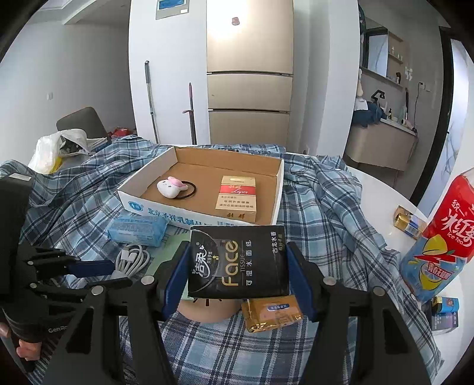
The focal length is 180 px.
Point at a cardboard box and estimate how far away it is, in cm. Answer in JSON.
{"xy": [237, 197], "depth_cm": 26.5}
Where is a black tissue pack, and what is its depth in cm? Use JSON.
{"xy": [236, 262], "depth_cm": 10.4}
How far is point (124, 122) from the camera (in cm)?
278.5
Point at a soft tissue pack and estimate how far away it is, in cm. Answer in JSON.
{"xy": [126, 229], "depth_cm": 19.9}
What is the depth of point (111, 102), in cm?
232.1
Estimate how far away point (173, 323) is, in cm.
13.9
